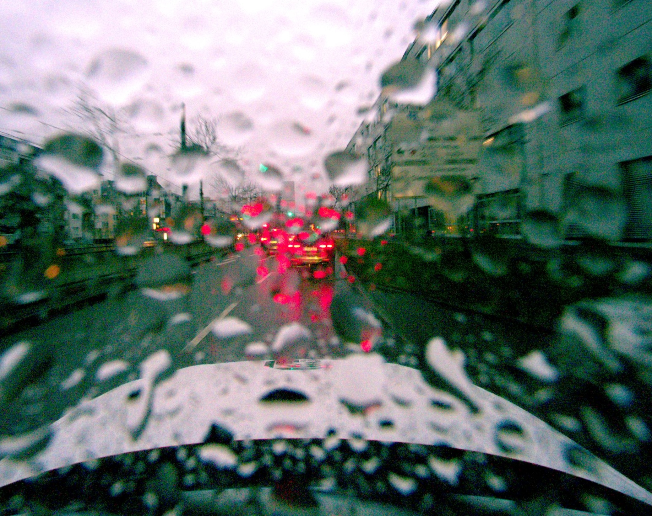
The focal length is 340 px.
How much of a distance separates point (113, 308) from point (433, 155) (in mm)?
9090

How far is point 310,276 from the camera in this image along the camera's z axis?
40.7ft

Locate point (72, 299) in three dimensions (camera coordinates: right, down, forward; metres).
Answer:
(-5.45, 0.89, 6.96)

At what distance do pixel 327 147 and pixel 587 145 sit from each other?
1200 centimetres

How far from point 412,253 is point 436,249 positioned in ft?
4.36

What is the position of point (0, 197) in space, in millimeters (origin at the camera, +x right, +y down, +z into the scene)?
(-45336, -8120, 42718)

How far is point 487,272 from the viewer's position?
31.4 feet

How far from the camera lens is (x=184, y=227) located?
17.4 m

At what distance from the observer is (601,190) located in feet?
48.7

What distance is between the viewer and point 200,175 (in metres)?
22.4

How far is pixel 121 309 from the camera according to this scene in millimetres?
6697

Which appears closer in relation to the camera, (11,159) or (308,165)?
(308,165)

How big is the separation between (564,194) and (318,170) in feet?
42.2

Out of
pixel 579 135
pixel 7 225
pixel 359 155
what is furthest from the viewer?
pixel 7 225

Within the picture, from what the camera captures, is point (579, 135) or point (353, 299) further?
point (579, 135)

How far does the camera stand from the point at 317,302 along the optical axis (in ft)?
40.7

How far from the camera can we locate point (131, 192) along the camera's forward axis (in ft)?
111

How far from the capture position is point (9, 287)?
18.8 feet

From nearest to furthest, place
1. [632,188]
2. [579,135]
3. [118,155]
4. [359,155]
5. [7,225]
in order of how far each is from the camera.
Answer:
[359,155] < [118,155] < [632,188] < [579,135] < [7,225]

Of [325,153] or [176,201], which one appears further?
[176,201]

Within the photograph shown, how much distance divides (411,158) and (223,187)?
29.8 metres

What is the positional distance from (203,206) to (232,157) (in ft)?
12.7

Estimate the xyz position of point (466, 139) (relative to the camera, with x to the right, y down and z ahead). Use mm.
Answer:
(4772, -4047, 12156)
